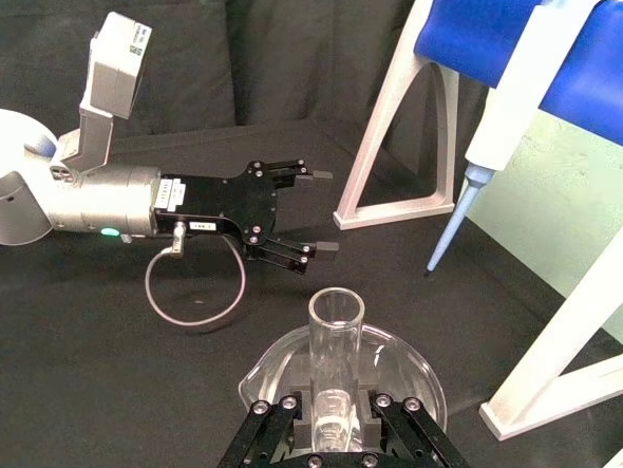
closer to camera: point (550, 460) or point (277, 338)? -> point (550, 460)
Work out how far point (191, 191) is from the camera's viewpoint. In centimetres, please. -> 33.6 centimeters
Which is nearer to the camera, would you say: point (19, 276) or point (503, 161)? -> point (503, 161)
